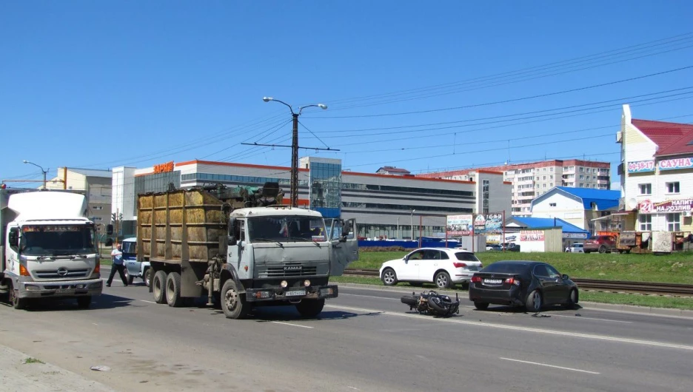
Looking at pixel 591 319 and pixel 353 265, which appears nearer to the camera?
pixel 591 319

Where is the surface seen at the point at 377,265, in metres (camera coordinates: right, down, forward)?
(2.11, 4.69, 45.53)

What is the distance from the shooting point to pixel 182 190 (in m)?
17.9

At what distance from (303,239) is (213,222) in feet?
9.03

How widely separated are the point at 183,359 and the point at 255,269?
4.76 metres

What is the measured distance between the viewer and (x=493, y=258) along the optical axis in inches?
1789

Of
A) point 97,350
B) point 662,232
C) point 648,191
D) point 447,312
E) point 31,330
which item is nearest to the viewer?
point 97,350

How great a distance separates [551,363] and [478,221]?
44.1 m

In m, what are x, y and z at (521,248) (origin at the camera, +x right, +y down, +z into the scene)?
(14.83, 4.42, 57.50)

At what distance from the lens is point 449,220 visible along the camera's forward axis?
57531 millimetres

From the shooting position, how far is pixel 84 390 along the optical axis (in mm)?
7719

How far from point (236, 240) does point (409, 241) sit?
65.1 m

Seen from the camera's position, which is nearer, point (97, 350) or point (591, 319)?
point (97, 350)

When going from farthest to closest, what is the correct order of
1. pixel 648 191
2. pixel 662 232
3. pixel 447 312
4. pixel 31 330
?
pixel 648 191 > pixel 662 232 > pixel 447 312 > pixel 31 330

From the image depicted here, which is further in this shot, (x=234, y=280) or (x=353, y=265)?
(x=353, y=265)

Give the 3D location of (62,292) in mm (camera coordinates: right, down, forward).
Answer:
(-7299, 2484, 17453)

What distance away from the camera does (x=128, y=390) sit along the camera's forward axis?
26.9ft

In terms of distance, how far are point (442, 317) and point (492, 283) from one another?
7.83ft

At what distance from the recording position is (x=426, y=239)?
7662cm

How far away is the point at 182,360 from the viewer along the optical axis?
10.3 m

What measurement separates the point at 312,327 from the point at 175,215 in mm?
5871

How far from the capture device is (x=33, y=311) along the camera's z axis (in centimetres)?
1783

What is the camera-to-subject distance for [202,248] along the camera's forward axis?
56.4ft
